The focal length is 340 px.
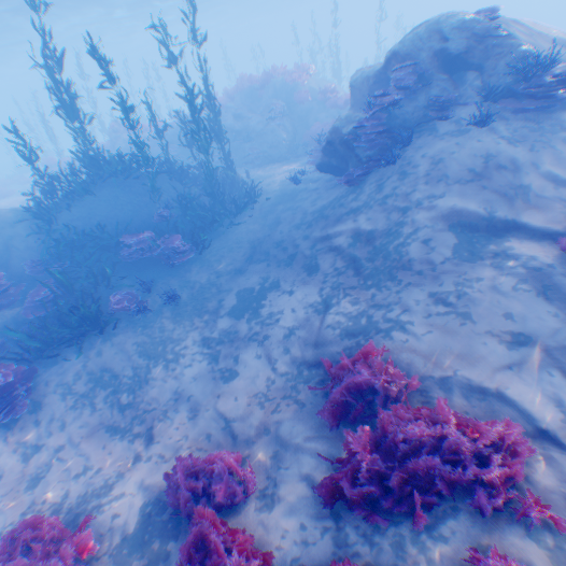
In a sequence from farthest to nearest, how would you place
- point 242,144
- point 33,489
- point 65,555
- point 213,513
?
1. point 242,144
2. point 33,489
3. point 65,555
4. point 213,513

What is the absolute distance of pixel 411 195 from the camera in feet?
27.4

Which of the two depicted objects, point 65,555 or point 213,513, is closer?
point 213,513

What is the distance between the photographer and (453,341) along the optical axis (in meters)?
6.00

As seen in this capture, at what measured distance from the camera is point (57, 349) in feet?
31.1

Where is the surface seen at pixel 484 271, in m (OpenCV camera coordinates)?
(3.75, -0.22, 6.56)

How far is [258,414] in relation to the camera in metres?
6.66

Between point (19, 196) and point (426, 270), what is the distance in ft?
100

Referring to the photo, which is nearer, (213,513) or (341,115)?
(213,513)

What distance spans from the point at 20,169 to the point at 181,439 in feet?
140

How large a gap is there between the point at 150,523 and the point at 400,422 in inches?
166

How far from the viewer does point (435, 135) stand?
921cm

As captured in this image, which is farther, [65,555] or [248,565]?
[65,555]

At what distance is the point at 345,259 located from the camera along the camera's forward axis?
845 cm

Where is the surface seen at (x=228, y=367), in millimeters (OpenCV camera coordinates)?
(-1277, 1948, 7971)

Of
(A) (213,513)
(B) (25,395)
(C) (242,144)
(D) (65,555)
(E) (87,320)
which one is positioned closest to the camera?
(A) (213,513)

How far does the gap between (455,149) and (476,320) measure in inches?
183

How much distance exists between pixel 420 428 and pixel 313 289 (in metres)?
4.52

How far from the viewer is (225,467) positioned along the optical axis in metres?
5.41

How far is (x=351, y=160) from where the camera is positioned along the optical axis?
1069 centimetres

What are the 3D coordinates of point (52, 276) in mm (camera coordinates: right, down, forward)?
(-7172, -230, 10415)

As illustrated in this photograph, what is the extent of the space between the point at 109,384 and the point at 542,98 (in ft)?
41.1

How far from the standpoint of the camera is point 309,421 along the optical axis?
601 cm
